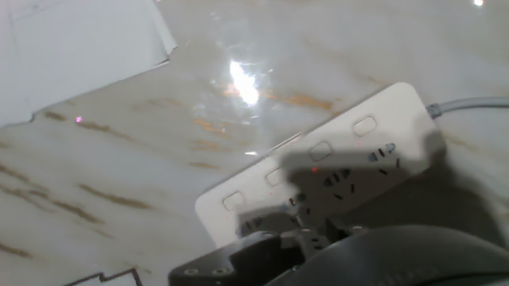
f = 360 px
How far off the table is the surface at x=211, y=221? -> Its height is 2.8 centimetres.
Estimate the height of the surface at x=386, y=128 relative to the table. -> It's 2.8 centimetres up.
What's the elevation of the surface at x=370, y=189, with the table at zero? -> Its height is 2.8 centimetres.
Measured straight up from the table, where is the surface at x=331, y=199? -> Its height is 2.8 centimetres.
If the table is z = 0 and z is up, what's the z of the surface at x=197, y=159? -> Its height is 0.0 centimetres.
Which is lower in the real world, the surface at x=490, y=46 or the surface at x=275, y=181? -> The surface at x=490, y=46 is lower.
